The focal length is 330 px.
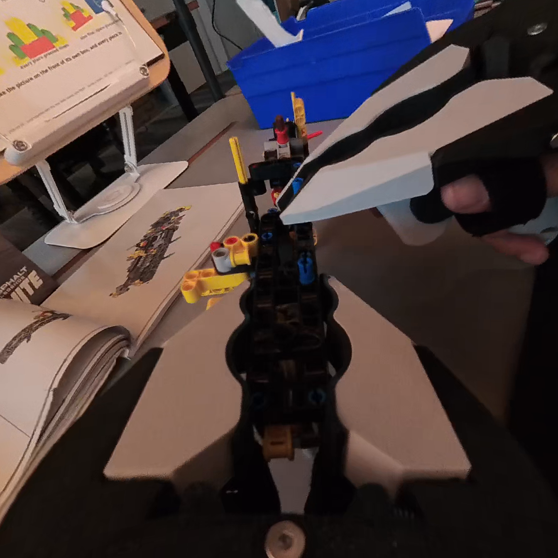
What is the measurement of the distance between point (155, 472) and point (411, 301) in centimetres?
20.2

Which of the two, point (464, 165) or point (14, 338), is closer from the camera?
point (464, 165)

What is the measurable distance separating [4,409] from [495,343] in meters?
0.352

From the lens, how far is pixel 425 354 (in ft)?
0.289

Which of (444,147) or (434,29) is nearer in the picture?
(444,147)

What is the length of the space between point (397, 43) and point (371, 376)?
1.436 ft

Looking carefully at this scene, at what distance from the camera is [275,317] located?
112 mm

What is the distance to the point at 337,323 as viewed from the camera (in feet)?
0.335

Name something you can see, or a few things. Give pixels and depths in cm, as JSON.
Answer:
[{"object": "blue pin", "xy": [297, 185], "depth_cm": 15.2}, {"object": "document stand", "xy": [24, 41], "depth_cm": 41.8}, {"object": "long black Technic chassis", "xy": [283, 326], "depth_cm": 10.8}]

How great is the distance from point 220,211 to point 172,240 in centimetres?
6.7

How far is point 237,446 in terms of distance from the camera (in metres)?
0.068

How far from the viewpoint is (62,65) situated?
1.423ft

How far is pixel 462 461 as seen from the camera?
0.197 feet

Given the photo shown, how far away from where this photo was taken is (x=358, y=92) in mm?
461

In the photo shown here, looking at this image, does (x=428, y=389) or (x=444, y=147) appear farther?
(x=444, y=147)

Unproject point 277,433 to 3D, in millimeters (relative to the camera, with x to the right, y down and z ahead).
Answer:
(0, 45, 93)

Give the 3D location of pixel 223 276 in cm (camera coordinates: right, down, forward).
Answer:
(-2.4, 0.0, 15.0)

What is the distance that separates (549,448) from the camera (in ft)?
0.411
